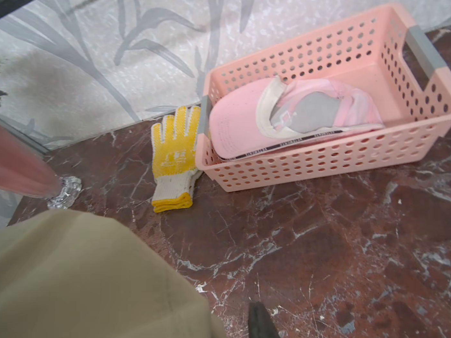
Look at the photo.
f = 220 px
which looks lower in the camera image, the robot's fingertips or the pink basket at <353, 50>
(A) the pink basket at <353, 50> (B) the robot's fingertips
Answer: (B)
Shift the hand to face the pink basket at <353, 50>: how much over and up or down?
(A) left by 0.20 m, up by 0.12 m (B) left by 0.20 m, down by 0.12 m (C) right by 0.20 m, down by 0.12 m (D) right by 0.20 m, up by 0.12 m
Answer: (D)
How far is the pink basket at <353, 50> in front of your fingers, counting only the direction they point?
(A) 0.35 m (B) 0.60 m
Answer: (A)
